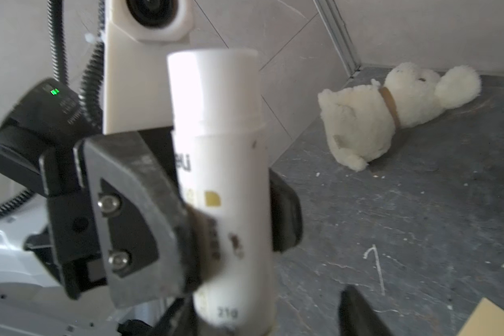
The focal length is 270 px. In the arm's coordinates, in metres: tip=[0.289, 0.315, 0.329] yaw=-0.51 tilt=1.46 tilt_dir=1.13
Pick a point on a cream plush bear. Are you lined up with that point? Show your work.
Cream plush bear: at (365, 113)
Where the gripper would land if lowered straight down: (266, 296)
Gap right in the picture ≈ 0.081 m
Gap up in the picture ≈ 0.379 m
Picture right, in the arm's axes = (cos(yaw), sin(yaw)) = (cos(-0.51), sin(-0.51)) = (0.873, -0.488)
Picture up, in the arm's axes = (-sin(yaw), cos(yaw)) = (0.488, 0.873)
Move = gap right × picture right + gap up × picture up = 0.081 × (0.873, -0.488) + 0.379 × (0.488, 0.873) = (0.256, 0.291) m
New position = tip + move = (0.289, 0.315) + (0.256, 0.291) = (0.545, 0.606) m
Distance to move = √(0.256² + 0.291²) = 0.388 m
Lined up (within 0.02 m)? 0.388 ≥ 0.02, so no
